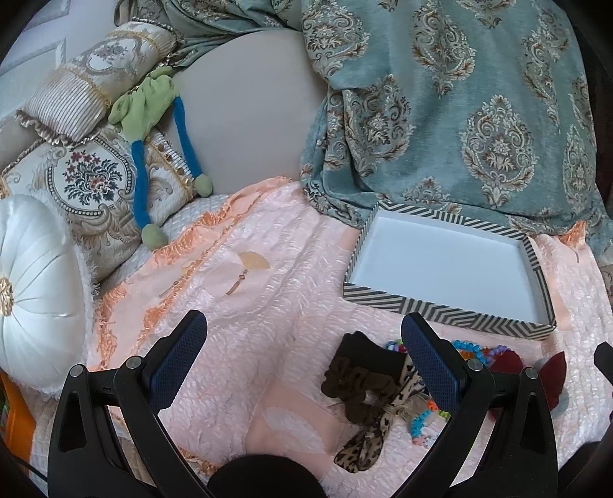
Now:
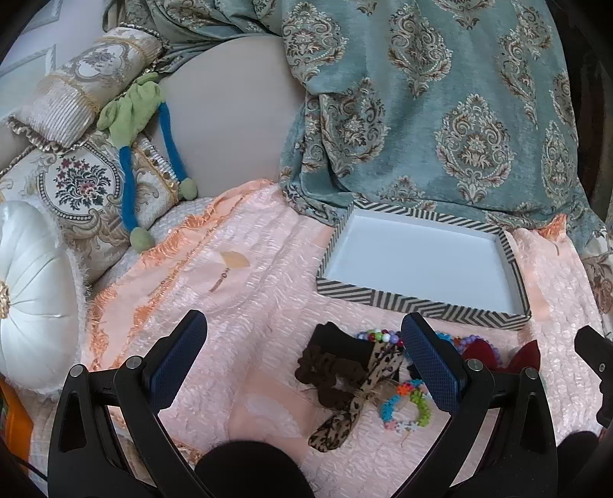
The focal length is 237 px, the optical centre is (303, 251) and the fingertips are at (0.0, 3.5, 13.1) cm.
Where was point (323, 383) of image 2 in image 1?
[352, 398]
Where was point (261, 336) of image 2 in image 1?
[284, 346]
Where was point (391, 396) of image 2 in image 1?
[422, 411]
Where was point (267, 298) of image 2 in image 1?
[290, 304]
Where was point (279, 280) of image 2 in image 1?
[303, 284]
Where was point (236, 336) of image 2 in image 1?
[257, 345]
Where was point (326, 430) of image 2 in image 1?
[354, 448]
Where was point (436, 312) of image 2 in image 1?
[465, 321]
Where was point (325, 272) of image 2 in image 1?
[351, 276]
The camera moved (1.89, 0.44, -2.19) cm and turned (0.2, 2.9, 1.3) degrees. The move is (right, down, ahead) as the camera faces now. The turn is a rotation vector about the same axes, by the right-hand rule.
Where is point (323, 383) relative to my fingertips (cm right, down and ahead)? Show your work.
Same point in image 1: (352, 398)
Lens distortion: too large to triangulate
Depth by eye ≈ 20.9 cm
Right of the camera ≈ 2.0 cm
Down from the camera ≈ 13.1 cm
Offset = (right, down, depth) - fingertips = (2.0, 13.1, 20.9) - (0.0, 3.5, 13.1) = (2.0, 9.6, 7.8) cm
If I closed now, would that point be between the fingertips? no
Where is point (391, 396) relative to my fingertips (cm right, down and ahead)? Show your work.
Same point in image 1: (422, 411)
Lens distortion: too large to triangulate
Depth by eye ≈ 19.2 cm
Right of the camera ≈ 8.8 cm
Down from the camera ≈ 14.5 cm
Offset = (right, down, depth) - fingertips = (8.8, 14.5, 19.2) - (0.0, 3.5, 13.1) = (8.8, 11.0, 6.1) cm
If I closed now, would that point be between the fingertips? no
